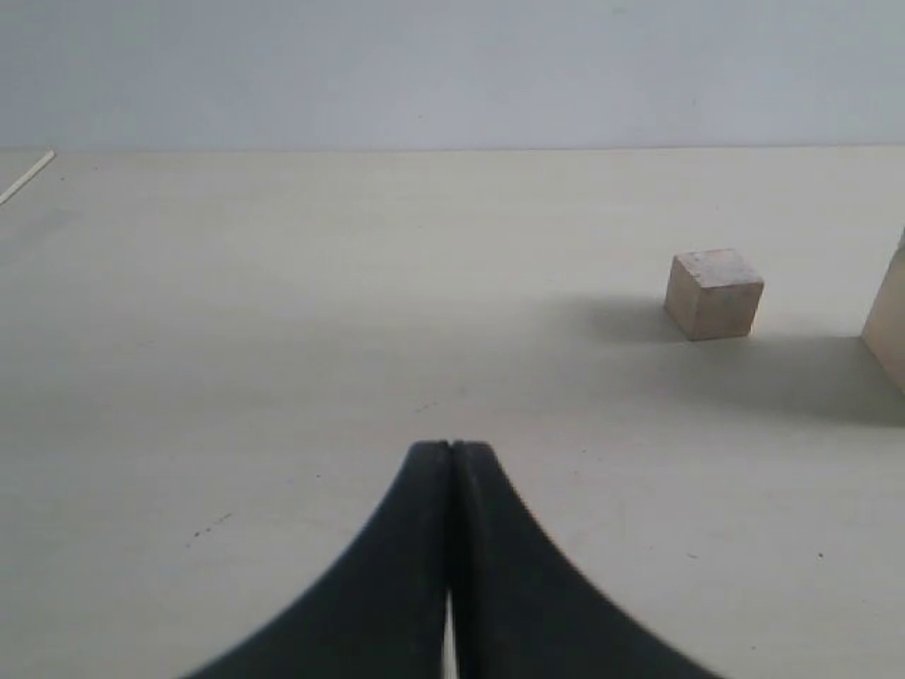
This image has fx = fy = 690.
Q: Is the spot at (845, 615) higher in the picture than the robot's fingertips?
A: no
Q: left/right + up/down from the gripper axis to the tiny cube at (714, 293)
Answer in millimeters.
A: 153mm to the right, then 64mm down
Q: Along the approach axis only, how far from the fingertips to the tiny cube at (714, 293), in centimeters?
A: 28.6cm
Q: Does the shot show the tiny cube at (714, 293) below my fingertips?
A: no
